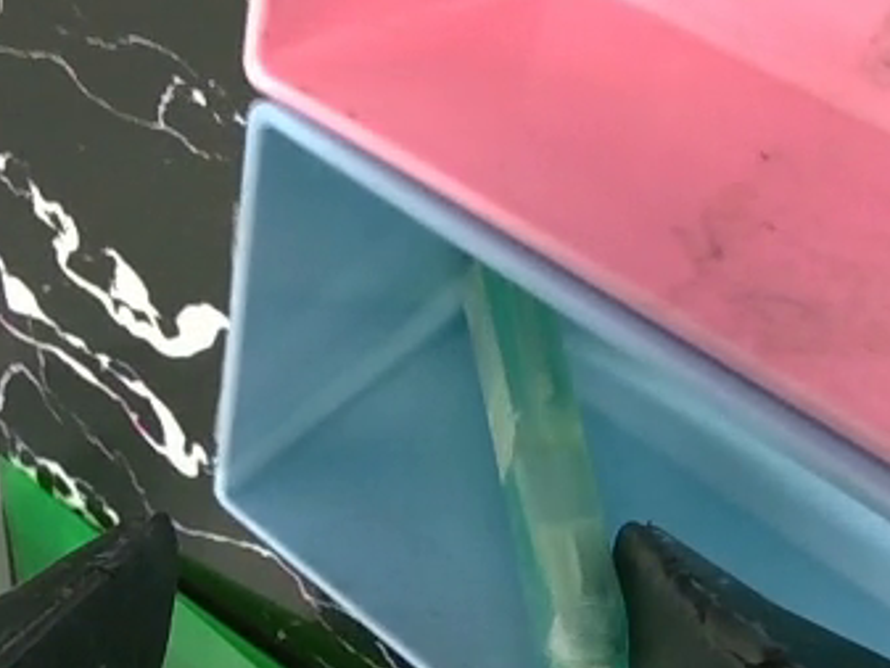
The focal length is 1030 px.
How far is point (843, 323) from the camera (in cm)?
10.7
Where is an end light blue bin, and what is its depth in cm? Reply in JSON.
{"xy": [352, 421], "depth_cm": 18.3}
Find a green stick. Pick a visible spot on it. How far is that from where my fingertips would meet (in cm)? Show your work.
Where the fingertips would meet: pixel (394, 537), depth ≈ 14.9 cm
Green stick: pixel (545, 489), depth ≈ 15.3 cm
Forward = object depth - fingertip depth = 15.3 - 14.9 = 0.4 cm
Right of the fingertips ≈ 2.2 cm
Down from the fingertips ≈ -0.6 cm
Total distance = √(forward² + right² + down²) = √(0.4² + 2.2² + (-0.6)²) = 2.3 cm
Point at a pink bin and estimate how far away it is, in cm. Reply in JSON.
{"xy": [825, 77], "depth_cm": 14.6}
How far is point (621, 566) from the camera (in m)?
0.15
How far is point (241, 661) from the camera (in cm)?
31.5
